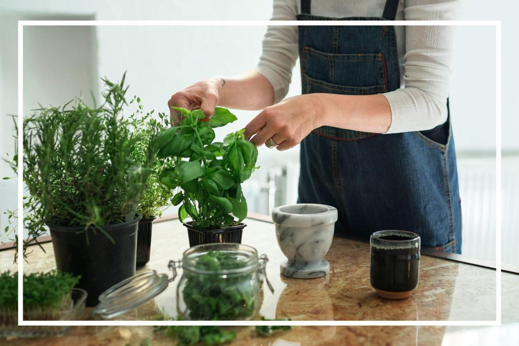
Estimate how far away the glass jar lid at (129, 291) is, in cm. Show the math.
Edge pixels: (93, 314), (167, 274)
Real size ≈ 11.6 cm
Size in the image = √((167 - 93)² + (314 - 274)²) = 84 px
Focal length ≈ 460 px
Distance = focal length × real size / size in the image = 460 × 11.6 / 84 = 63.5 cm
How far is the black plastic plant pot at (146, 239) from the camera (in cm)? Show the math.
Edge pixels: (146, 218), (140, 268)
Real size ≈ 9.4 cm
Size in the image = √((146 - 140)² + (268 - 218)²) = 50 px
Distance = focal length × real size / size in the image = 460 × 9.4 / 50 = 86.5 cm
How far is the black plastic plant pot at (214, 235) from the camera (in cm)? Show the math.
Edge pixels: (182, 224), (246, 225)
Real size ≈ 11.2 cm
Size in the image = √((246 - 182)² + (225 - 224)²) = 64 px
Distance = focal length × real size / size in the image = 460 × 11.2 / 64 = 80.5 cm
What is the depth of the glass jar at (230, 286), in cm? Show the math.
Edge pixels: (176, 289), (274, 289)
Real size ≈ 12.9 cm
Size in the image = 274 - 176 = 98 px
Distance = focal length × real size / size in the image = 460 × 12.9 / 98 = 60.6 cm
